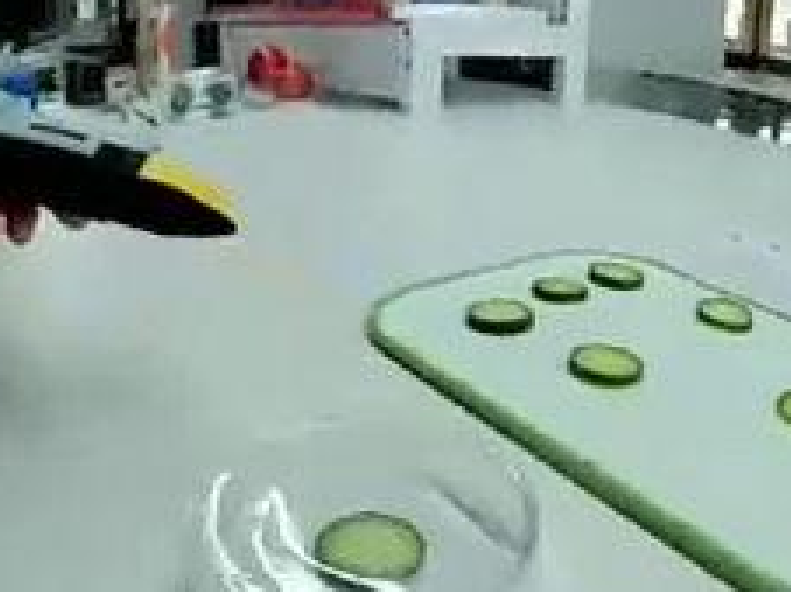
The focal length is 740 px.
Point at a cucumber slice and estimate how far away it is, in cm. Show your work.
Pixel: (372, 544)
Endpoints: (316, 546), (425, 546)
Size in the image = 425 - 316 = 109 px
Physical size ≈ 3.3 cm
Distance = focal length · physical size / size in the image = 740 · 3.3 / 109 = 22.4 cm
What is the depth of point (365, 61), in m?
1.130
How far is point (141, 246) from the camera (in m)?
0.498
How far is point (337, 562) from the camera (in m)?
0.214
